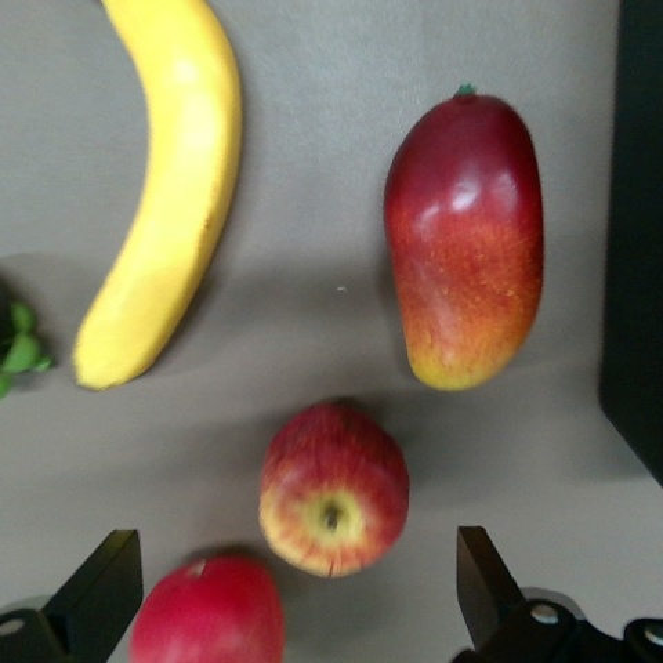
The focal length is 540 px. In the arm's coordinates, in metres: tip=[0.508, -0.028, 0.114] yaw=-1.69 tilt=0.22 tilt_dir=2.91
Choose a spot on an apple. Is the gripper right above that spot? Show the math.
Apple: pixel (334, 486)
Spot straight below the gripper: (316, 425)
Gap right in the picture ≈ 0.008 m
Gap up in the picture ≈ -0.019 m
Picture right, in the arm's axes = (cos(yaw), sin(yaw)) = (cos(-1.69), sin(-1.69)) = (-0.119, -0.993)
Picture up, in the arm's axes = (-sin(yaw), cos(yaw)) = (0.993, -0.119)
Move = gap right × picture right + gap up × picture up = 0.008 × (-0.119, -0.993) + (-0.019) × (0.993, -0.119) = (-0.020, -0.006) m
Goal = tip + move = (0.508, -0.028) + (-0.020, -0.006) = (0.488, -0.034) m
Length of the move = √((-0.020)² + (-0.006)²) = 0.021 m
Lined up (within 0.02 m)? 0.021 ≥ 0.02, so no
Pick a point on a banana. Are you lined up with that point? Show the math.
Banana: pixel (166, 180)
Spot straight below the gripper: (316, 425)
Gap right in the picture ≈ -0.056 m
Gap up in the picture ≈ 0.106 m
Picture right, in the arm's axes = (cos(yaw), sin(yaw)) = (cos(-1.69), sin(-1.69)) = (-0.119, -0.993)
Picture up, in the arm's axes = (-sin(yaw), cos(yaw)) = (0.993, -0.119)
Move = gap right × picture right + gap up × picture up = -0.056 × (-0.119, -0.993) + 0.106 × (0.993, -0.119) = (0.112, 0.043) m
Goal = tip + move = (0.508, -0.028) + (0.112, 0.043) = (0.620, 0.015) m
Length of the move = √(0.112² + 0.043²) = 0.120 m
Lined up (within 0.02 m)? 0.120 ≥ 0.02, so no
